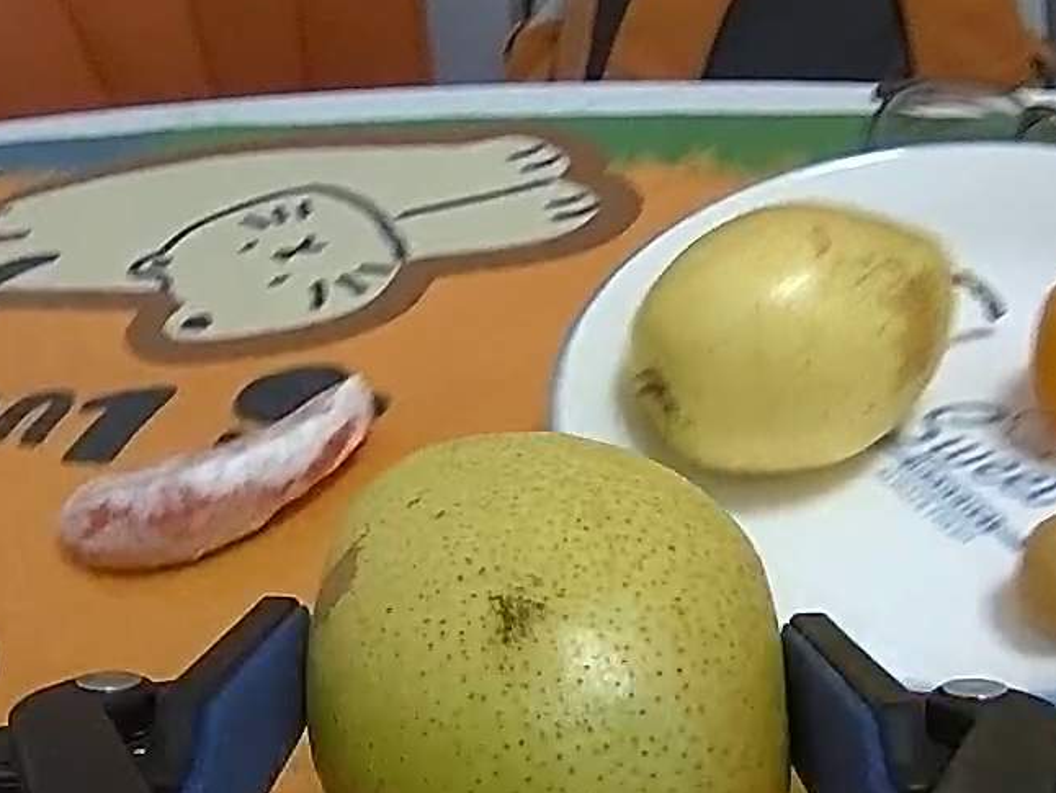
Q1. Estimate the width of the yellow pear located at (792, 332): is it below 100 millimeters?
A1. yes

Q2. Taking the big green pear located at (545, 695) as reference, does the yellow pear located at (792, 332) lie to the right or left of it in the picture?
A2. right

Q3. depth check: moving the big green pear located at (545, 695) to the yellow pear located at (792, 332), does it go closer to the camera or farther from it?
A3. farther

